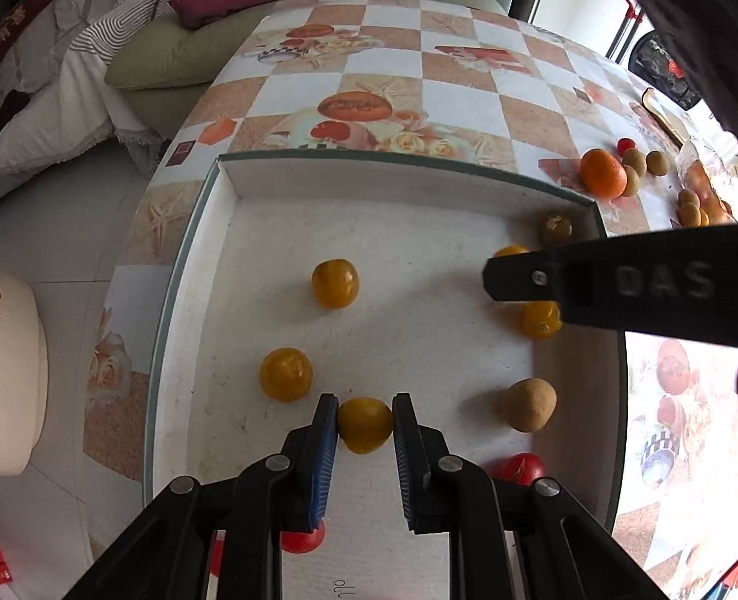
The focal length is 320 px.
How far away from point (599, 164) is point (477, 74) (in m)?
0.143

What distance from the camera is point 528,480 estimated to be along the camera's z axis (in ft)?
0.346

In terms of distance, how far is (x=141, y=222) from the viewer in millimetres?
170

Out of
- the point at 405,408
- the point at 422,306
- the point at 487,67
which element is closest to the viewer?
the point at 405,408

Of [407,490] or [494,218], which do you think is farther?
[494,218]

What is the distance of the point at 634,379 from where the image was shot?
14.1 centimetres

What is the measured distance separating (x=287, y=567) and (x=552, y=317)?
0.174m

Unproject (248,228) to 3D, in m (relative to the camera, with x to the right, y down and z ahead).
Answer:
(-0.066, -0.040, 0.163)

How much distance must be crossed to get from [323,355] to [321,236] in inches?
2.42

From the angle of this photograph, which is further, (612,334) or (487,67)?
(487,67)

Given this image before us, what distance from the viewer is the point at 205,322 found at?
14.6 centimetres

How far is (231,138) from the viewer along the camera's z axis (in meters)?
0.191

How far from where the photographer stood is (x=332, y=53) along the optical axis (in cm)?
23.2

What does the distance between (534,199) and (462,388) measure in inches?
4.26

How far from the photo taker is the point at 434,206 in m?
0.168

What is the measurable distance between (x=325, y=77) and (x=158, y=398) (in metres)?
0.257

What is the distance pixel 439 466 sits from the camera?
71 mm

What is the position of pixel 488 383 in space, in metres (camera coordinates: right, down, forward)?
(0.056, 0.039, 0.137)

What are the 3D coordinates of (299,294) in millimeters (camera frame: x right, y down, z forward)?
(-33, -3, 150)

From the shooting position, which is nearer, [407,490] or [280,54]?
[407,490]

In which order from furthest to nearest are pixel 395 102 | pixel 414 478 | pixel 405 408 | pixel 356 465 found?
pixel 395 102
pixel 356 465
pixel 405 408
pixel 414 478

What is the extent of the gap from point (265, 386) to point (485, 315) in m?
0.107

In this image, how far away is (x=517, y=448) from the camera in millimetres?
127
